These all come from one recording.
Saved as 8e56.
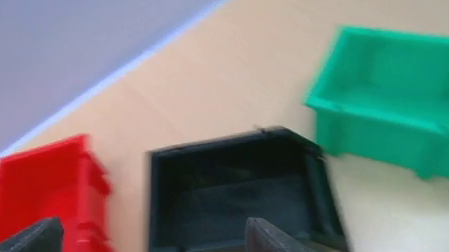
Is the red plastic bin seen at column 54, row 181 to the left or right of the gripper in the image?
left

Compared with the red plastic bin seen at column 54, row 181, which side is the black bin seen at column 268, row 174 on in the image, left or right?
right

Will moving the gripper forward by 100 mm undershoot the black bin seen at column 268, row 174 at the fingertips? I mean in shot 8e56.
Yes.

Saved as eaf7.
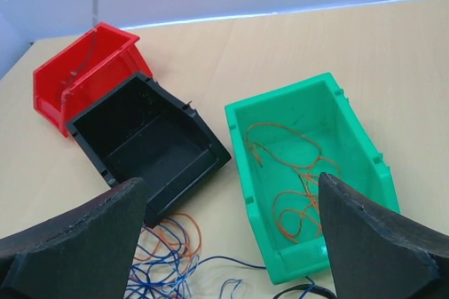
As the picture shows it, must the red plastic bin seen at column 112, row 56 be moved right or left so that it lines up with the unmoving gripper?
right

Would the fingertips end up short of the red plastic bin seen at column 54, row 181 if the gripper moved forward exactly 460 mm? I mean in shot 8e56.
No.

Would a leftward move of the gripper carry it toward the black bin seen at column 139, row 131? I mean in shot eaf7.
Yes.

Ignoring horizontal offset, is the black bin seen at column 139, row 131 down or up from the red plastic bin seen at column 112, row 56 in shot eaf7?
down

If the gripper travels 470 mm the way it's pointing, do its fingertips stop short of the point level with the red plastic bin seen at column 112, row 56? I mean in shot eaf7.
No.

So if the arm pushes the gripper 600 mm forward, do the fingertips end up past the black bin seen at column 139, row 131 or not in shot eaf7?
Yes.

